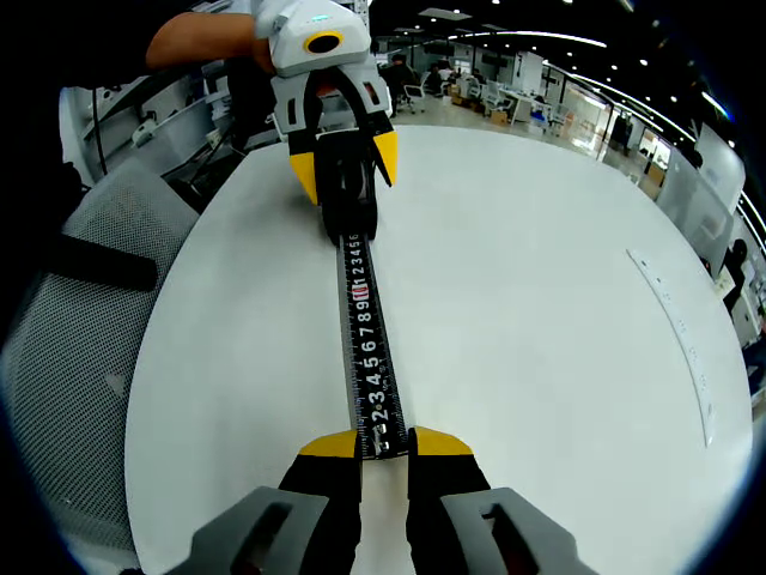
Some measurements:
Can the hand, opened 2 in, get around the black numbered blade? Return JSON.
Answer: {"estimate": true}
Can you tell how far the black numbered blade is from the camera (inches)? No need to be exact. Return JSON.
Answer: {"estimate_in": 5}
